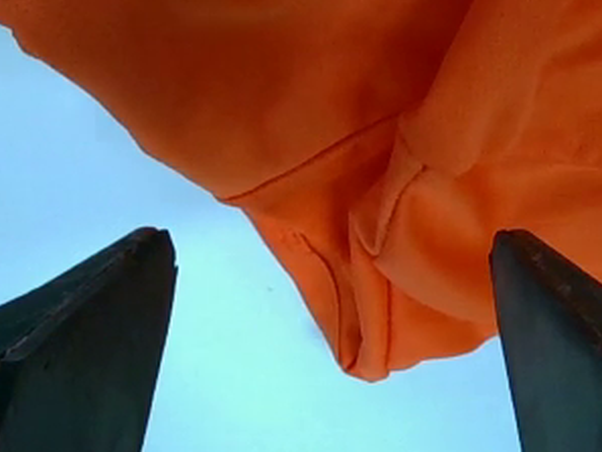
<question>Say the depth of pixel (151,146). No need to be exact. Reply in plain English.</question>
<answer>Pixel (151,146) appears at a camera distance of 18 cm.</answer>
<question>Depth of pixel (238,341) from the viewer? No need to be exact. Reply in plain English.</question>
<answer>In this image, the depth of pixel (238,341) is roughly 29 cm.</answer>
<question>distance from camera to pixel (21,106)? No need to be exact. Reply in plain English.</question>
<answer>In camera coordinates, pixel (21,106) has a depth of 22 cm.</answer>
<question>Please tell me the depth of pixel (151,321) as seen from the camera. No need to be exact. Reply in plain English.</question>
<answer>The depth of pixel (151,321) is 14 cm.</answer>
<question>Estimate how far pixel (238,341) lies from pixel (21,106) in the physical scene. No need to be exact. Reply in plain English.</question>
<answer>Pixel (21,106) and pixel (238,341) are 12 cm apart.</answer>
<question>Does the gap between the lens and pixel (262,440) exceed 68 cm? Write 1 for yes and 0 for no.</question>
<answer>0</answer>
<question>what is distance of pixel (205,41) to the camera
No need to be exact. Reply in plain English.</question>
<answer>Pixel (205,41) lies at roughly 17 cm from the camera.</answer>
